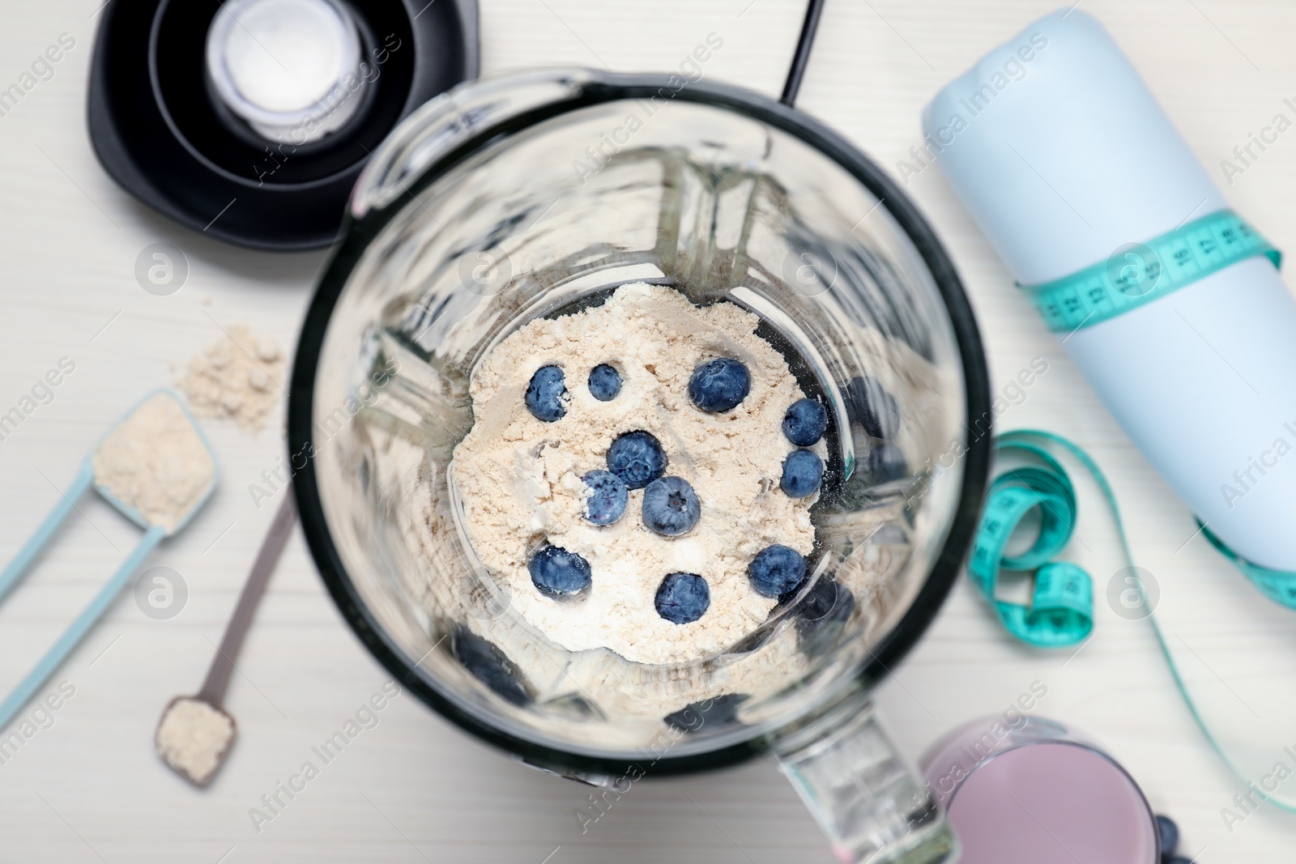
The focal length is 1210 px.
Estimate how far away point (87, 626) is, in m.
0.348
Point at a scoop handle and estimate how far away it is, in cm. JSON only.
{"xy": [249, 602], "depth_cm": 34.3}
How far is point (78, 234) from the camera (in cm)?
35.0
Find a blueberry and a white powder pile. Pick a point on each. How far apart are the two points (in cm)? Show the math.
Blueberry: pixel (706, 712), depth ≈ 27.6 cm
White powder pile: pixel (697, 451), depth ≈ 30.2 cm
Difference across the image ≈ 5.9 cm
Depth difference = 30.2 - 27.6 = 2.6 cm
Total distance = √(difference across the image² + depth difference²) = √(5.9² + 2.6²) = 6.4 cm
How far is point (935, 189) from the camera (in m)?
0.347
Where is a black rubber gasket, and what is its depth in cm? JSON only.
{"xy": [505, 129], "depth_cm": 24.5}
